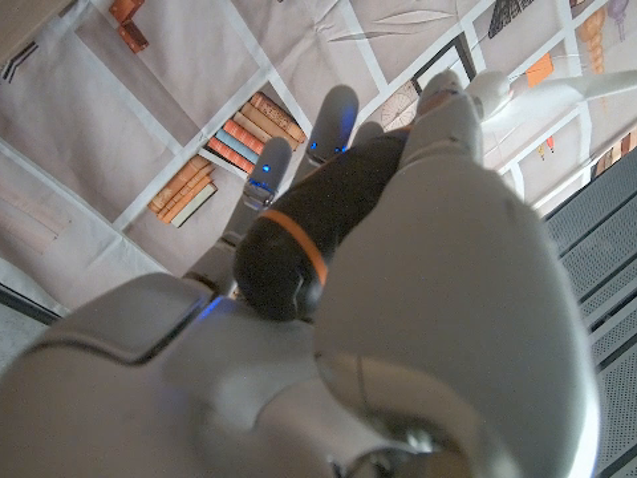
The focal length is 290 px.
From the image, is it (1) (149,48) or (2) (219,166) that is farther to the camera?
(2) (219,166)

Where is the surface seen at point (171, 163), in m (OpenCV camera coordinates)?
(-0.248, -0.116, 0.501)

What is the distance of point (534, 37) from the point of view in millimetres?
576

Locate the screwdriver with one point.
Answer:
[297,246]

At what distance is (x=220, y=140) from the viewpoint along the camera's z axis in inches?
19.95

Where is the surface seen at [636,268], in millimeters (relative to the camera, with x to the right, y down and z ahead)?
(1362, 121, 1272)

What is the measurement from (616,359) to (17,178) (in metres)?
1.88

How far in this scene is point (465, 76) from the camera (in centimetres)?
57.0

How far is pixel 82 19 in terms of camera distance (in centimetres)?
40.4

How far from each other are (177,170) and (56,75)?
0.19 meters

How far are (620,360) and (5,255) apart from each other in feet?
6.22

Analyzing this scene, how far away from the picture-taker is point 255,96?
0.49m

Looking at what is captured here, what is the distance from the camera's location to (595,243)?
1.41m

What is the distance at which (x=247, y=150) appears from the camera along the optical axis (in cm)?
52.5

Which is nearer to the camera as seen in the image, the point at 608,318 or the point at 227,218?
the point at 227,218

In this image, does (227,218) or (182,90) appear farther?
(227,218)

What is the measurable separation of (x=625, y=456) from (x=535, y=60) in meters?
1.35

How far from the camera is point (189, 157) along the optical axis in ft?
1.65
